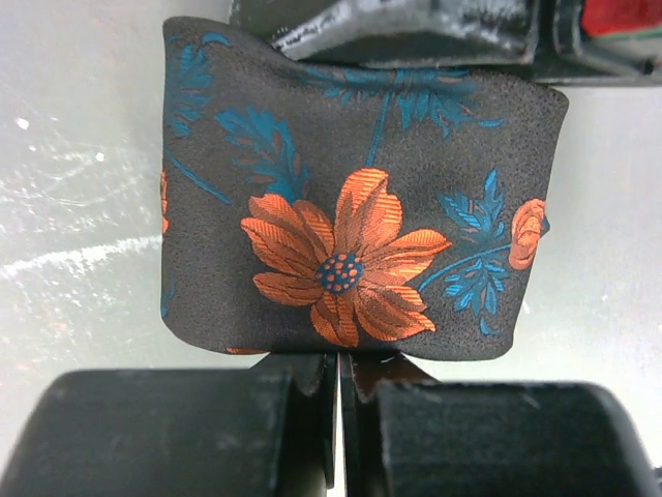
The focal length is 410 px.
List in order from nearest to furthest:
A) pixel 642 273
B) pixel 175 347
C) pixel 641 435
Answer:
pixel 175 347, pixel 642 273, pixel 641 435

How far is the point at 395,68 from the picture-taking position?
8.3 centimetres

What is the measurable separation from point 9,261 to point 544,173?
15.7 centimetres

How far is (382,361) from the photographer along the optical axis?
0.086 meters

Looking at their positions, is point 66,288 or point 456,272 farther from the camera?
point 66,288

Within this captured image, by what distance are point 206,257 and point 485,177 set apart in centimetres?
6.6

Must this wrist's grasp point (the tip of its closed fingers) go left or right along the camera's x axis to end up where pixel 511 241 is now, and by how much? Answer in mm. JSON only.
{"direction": "right", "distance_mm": 40}

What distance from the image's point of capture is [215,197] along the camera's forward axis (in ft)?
0.297

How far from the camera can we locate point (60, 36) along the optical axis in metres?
0.111

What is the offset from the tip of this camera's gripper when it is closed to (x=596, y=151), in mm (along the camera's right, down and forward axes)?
(98, -56, 2)

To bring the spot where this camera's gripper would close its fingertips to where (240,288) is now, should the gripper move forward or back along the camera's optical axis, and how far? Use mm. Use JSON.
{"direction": "back", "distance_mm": 54}

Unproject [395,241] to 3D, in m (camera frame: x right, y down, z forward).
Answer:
(0.013, -0.002, 0.092)

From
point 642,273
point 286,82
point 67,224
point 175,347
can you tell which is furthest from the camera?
point 642,273

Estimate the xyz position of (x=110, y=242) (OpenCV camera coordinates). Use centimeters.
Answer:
(-7.4, -0.2, 13.1)

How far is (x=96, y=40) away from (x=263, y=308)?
0.294ft

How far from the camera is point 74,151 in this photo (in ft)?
0.395

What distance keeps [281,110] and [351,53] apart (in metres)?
0.018

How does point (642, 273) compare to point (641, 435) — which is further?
point (641, 435)

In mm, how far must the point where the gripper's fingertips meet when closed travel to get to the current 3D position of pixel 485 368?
77

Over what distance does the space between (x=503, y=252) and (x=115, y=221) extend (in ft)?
0.380

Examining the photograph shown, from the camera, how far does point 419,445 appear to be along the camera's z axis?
1.20 inches

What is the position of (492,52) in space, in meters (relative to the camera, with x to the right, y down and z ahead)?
(0.031, -0.039, 0.079)

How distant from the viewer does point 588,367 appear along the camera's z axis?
18.8cm

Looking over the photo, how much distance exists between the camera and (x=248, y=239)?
0.301 ft

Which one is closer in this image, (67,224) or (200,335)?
(200,335)

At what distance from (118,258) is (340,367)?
89 mm

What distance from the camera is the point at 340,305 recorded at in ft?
0.310
